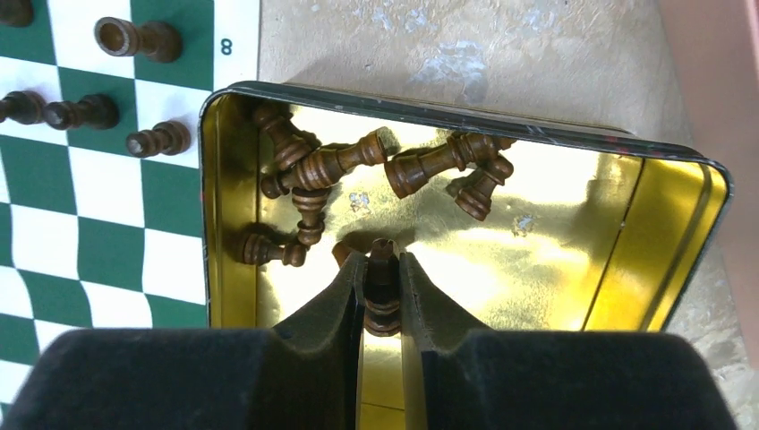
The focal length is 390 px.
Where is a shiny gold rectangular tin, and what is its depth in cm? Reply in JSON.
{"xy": [578, 257], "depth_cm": 18.4}
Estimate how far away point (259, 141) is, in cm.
17.6
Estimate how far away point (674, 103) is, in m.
0.16
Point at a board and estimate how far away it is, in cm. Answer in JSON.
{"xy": [101, 217], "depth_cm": 20.2}
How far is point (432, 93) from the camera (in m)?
0.17
